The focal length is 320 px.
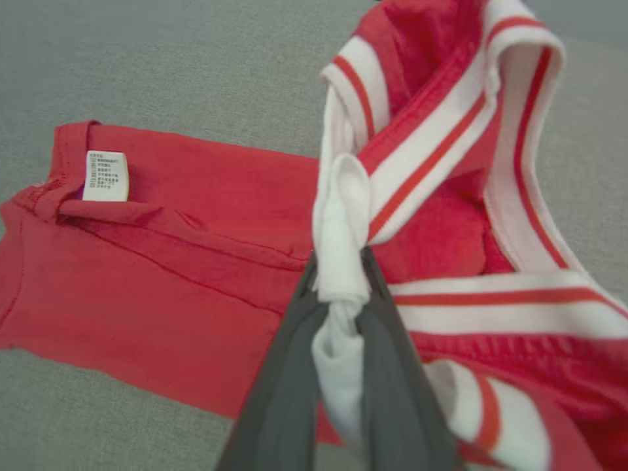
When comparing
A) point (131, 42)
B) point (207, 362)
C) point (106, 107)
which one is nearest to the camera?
point (207, 362)

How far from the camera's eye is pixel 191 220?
0.671 feet

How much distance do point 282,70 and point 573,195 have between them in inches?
9.47

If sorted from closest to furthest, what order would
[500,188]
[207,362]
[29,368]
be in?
[500,188] → [207,362] → [29,368]

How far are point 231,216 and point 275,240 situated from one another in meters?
0.03

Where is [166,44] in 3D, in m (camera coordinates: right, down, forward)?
(-0.130, -0.168, 0.290)

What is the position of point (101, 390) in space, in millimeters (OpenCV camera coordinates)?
(-121, 89, 192)

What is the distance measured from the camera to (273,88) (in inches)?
10.08

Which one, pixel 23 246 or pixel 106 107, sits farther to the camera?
pixel 106 107

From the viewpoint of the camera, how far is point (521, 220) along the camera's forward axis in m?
0.15

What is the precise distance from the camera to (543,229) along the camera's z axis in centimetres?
15.2

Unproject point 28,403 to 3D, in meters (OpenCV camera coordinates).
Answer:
(-0.167, 0.098, 0.195)

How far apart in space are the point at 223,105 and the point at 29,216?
5.69 inches

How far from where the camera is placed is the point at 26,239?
0.21m

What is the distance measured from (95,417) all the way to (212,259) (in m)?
0.11

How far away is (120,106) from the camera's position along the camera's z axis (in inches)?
10.21

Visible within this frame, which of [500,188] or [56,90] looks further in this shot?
[56,90]

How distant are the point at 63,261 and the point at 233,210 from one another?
0.338 feet

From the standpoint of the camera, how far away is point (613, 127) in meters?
0.22

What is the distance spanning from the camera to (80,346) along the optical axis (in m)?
0.19

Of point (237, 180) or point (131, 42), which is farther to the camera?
point (131, 42)

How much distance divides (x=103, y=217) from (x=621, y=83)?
0.41 metres

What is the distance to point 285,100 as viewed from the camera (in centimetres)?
25.0
